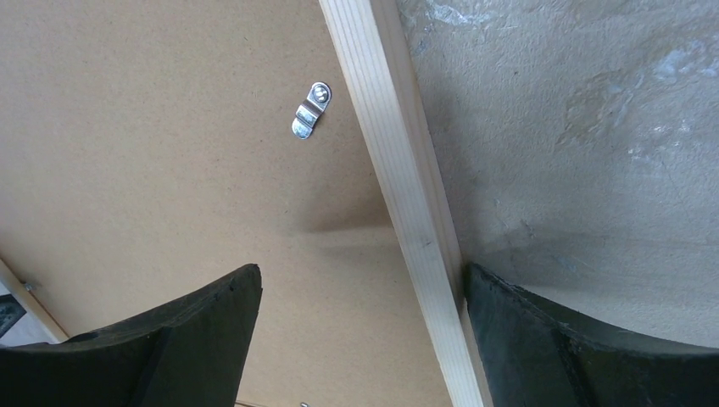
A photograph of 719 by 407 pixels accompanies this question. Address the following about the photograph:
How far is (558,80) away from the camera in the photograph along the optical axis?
106mm

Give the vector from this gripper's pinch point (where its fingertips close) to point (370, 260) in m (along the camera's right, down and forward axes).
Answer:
(0.004, -0.003, 0.019)

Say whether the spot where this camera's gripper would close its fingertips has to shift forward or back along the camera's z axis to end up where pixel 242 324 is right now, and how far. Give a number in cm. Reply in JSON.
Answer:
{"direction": "back", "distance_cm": 2.4}

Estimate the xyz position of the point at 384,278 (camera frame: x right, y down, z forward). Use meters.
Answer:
(0.008, 0.032, 0.170)

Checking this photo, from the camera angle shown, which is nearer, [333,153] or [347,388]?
[333,153]

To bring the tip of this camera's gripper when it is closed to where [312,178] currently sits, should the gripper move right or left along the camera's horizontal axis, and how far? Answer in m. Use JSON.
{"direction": "left", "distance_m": 0.021}

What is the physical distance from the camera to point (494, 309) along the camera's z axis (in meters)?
0.113

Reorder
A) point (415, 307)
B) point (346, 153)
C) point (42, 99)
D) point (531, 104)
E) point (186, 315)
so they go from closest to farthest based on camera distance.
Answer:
point (186, 315) < point (531, 104) < point (346, 153) < point (415, 307) < point (42, 99)

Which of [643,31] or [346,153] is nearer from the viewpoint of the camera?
[643,31]

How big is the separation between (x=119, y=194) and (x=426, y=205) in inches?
7.70

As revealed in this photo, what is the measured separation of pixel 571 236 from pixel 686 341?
0.057 m

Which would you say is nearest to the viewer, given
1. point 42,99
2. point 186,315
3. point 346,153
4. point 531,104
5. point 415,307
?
point 186,315

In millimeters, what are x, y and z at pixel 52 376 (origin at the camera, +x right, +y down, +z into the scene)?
(-43, 23, 50)

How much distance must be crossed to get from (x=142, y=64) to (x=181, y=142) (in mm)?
37

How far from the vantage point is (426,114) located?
126 millimetres

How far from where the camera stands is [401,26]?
0.377 ft

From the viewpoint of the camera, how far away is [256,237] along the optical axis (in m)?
0.190

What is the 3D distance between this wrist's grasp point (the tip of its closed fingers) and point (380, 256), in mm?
19

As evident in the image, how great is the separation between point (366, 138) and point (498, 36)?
4.9 cm

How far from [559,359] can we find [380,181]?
7.5 cm

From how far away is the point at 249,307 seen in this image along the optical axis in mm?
132

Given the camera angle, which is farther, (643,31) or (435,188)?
(435,188)

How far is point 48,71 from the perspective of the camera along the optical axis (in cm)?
19.1

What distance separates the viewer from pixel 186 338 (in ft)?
0.281

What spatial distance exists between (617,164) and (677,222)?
0.026 metres

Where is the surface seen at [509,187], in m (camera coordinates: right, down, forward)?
(0.049, -0.007, 0.127)

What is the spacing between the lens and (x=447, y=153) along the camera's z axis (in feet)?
0.426
